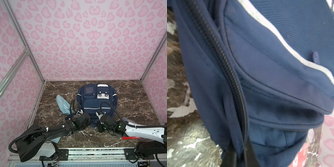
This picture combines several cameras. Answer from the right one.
Operator: So how far away from us is the surface at 293,12 in this picture?
A) 74.0 centimetres
B) 39.3 centimetres
C) 11.1 centimetres
D) 20.9 centimetres
Robot: C)
Operator: Please report the distance between the lens and the surface at 174,63.
A) 4.6 centimetres
B) 8.9 centimetres
C) 17.2 centimetres
D) 2.4 centimetres
Robot: B)
Operator: I'd like the distance from the camera to the surface at 245,137.
A) 7.3 centimetres
B) 12.4 centimetres
Robot: A)
Operator: Can you estimate how far the surface at 328,36 is from the surface at 293,12?
A) 21.5 centimetres
B) 10.6 centimetres
Robot: B)
